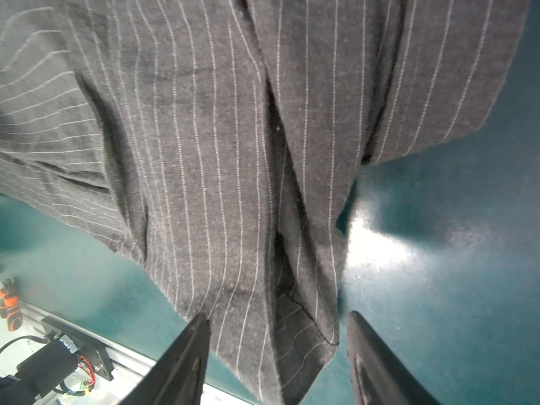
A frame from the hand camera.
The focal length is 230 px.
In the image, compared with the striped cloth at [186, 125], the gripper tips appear lower.
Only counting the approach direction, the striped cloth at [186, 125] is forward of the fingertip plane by 6.1 cm.
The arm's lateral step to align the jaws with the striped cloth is 4.2 cm to the left.
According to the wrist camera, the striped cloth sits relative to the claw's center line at 6.6 cm up.
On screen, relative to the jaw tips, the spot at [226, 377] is lower.
